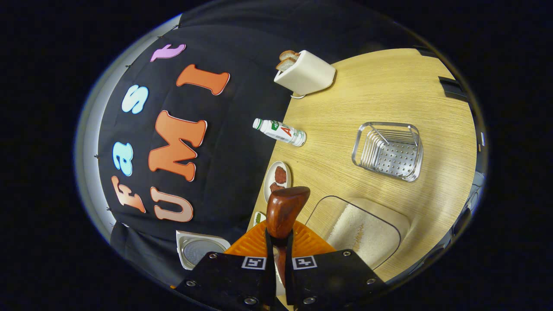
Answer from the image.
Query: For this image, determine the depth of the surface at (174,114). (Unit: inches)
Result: 20.9 in
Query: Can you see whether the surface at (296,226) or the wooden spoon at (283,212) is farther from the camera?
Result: the surface at (296,226)
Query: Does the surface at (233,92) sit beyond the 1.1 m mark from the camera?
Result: no
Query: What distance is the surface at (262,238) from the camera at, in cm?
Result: 8.9 cm
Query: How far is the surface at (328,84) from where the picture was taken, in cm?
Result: 37.8 cm
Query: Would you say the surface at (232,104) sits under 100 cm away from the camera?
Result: yes
